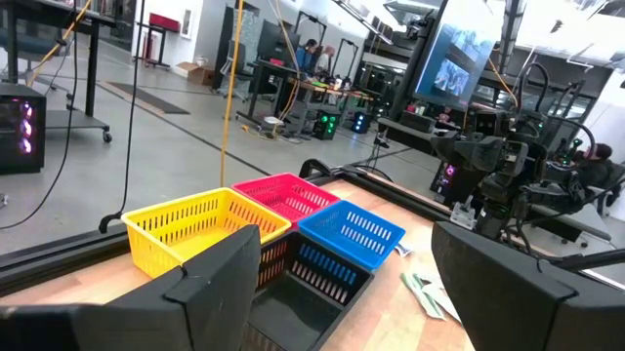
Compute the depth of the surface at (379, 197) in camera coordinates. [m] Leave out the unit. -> 0.77
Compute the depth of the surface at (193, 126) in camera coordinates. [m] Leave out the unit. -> 3.26
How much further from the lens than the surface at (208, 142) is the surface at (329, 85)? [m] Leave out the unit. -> 1.10
